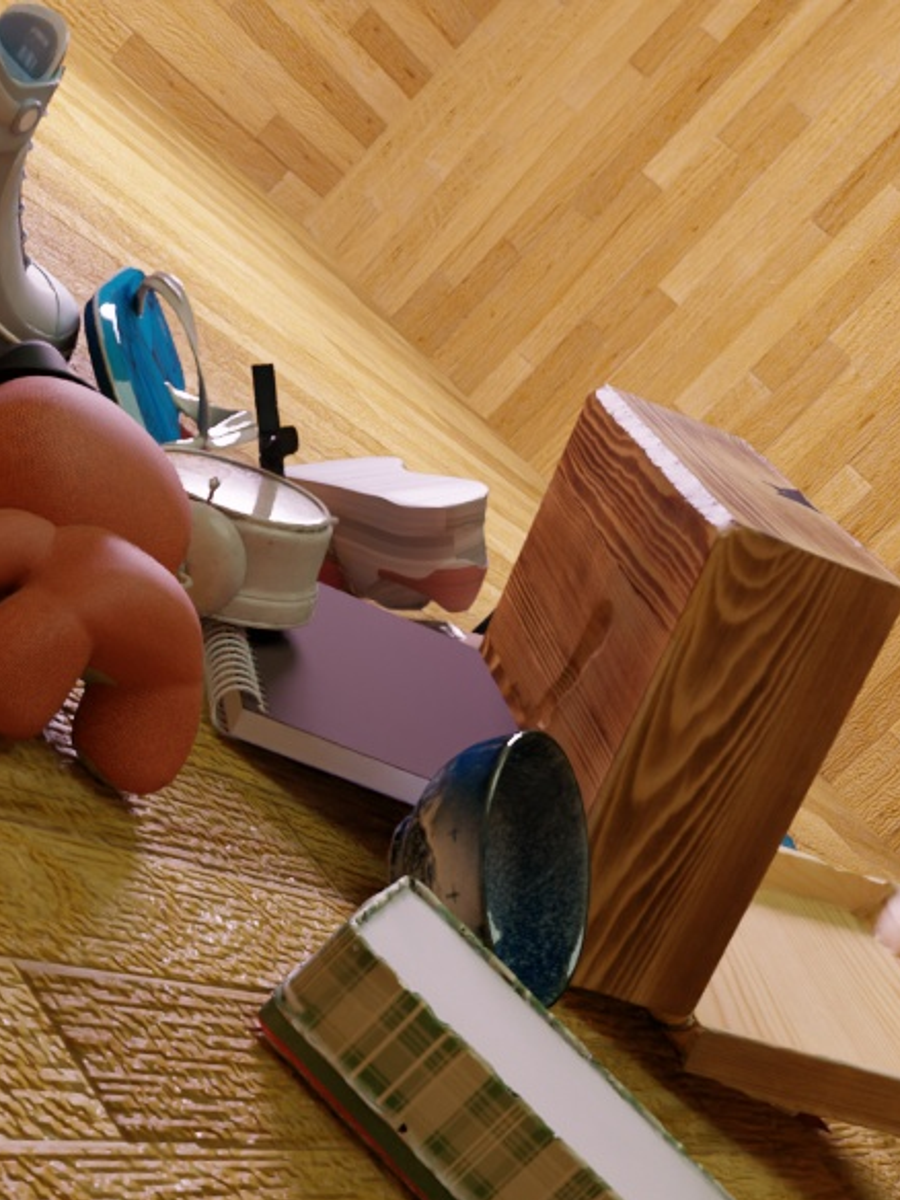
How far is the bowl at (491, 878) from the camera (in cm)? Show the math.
Edges: (540, 730), (540, 1003)
Physical size across the line of sight: about 11.2 cm
Apparent size = 1003 - 730 = 273 px
Focal length: about 1890 px
Depth = focal length * physical size / apparent size = 1890 * 11.2 / 273 = 77.5 cm
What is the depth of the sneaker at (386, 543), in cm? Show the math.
Edges: (303, 487), (487, 488)
Physical size across the line of sight: about 12.0 cm
Apparent size = sqrt((487 - 303)^2 + (488 - 487)^2) = 184 px
Depth = focal length * physical size / apparent size = 1890 * 12.0 / 184 = 123.3 cm
